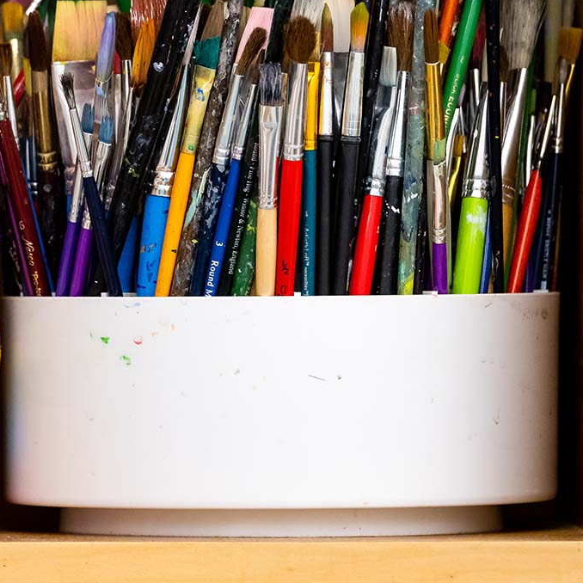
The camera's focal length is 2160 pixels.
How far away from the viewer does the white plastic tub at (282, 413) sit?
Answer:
110.2 centimetres
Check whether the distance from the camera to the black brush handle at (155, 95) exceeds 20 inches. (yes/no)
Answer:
Yes
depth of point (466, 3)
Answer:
118.0 centimetres
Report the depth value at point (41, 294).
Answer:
116.3 centimetres
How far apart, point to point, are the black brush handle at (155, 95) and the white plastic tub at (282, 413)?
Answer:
17.8 centimetres
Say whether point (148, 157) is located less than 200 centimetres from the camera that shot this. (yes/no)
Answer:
Yes
